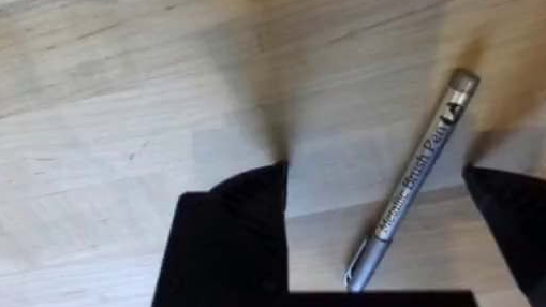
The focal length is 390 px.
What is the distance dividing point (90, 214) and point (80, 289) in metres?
0.060

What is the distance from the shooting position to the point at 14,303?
0.255 metres

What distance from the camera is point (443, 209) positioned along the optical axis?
0.219 m

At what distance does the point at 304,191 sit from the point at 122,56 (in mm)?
113

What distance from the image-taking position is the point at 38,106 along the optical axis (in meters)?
0.195

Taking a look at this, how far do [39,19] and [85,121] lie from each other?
4.9cm

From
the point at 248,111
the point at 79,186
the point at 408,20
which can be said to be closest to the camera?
the point at 408,20

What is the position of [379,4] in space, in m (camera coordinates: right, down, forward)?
(0.047, -0.065, 0.171)

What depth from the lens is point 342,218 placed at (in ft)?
0.729

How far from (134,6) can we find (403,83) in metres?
0.128

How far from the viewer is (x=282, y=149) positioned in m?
0.203

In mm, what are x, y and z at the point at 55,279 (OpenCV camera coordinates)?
(-134, 78, 246)

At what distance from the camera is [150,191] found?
0.216m

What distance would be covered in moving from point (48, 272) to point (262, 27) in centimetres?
19.6

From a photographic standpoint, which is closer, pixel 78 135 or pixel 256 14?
pixel 256 14

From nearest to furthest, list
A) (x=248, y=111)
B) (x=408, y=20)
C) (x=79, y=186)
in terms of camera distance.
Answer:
(x=408, y=20) → (x=248, y=111) → (x=79, y=186)

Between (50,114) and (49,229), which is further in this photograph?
(49,229)

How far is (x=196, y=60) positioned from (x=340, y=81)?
0.068 metres

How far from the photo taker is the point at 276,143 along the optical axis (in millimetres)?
202

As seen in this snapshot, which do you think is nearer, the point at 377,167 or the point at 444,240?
the point at 377,167

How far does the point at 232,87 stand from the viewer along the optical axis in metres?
0.189

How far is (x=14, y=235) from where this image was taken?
0.757 feet

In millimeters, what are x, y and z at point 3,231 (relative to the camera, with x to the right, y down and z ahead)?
(-154, 45, 229)
